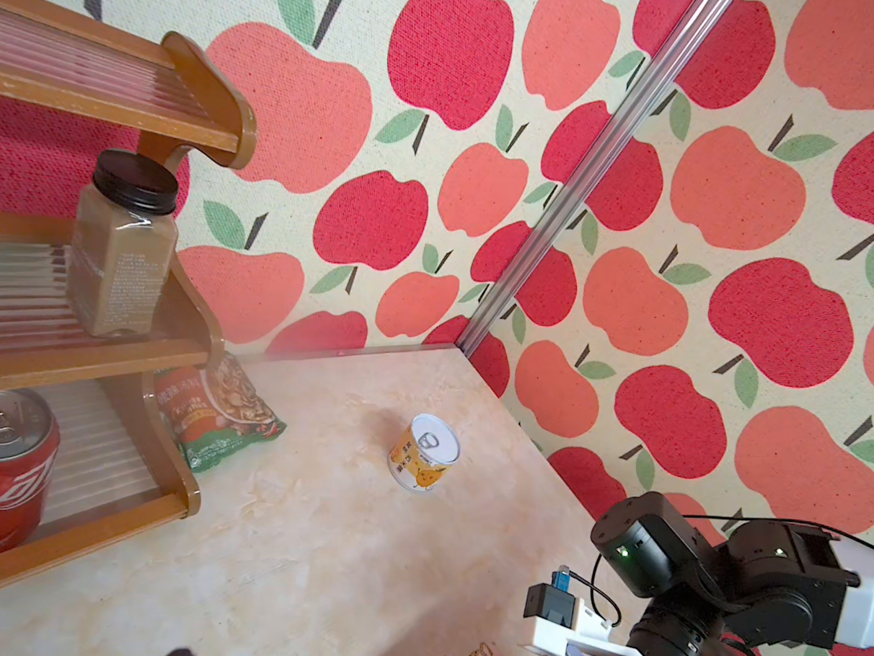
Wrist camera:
To reach the green packet at column 213, row 410 from the image centre, should the gripper move away from or towards the image's right edge?
A) towards B) away from
-> B
Bucketing x into two bins where bin 0 is the right half, which does the green packet at column 213, row 410 fall in, column 1 or column 0?
A) column 1 B) column 0
-> A
